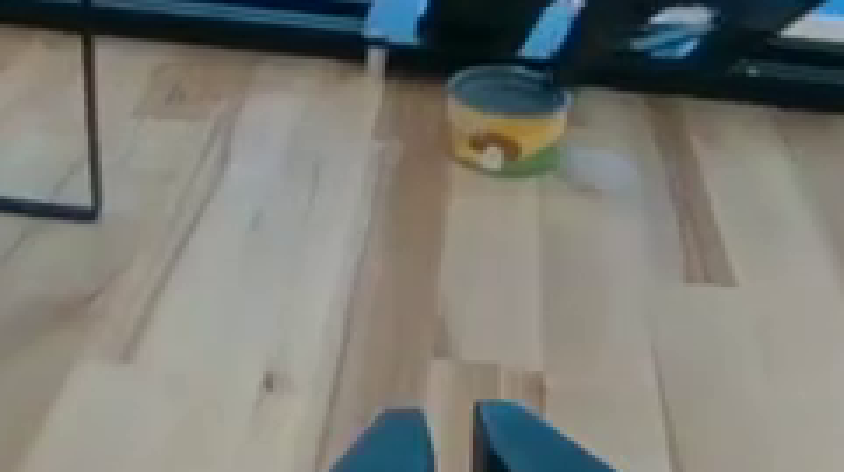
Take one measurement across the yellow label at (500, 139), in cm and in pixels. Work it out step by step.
Real size ≈ 5.3 cm
Endpoints: (449, 133), (553, 146)
Size in the image = √((553 − 449)² + (146 − 133)²) = 105 px
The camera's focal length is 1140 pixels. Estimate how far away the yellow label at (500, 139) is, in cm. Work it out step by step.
Depth = focal length × real size / size in the image = 1140 × 5.3 / 105 = 57.5 cm
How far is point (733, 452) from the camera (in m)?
0.409
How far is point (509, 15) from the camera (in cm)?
67.1
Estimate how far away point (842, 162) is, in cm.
63.0
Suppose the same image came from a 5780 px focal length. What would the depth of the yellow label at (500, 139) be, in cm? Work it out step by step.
Depth = focal length × real size / size in the image = 5780 × 5.3 / 105 = 291.8 cm
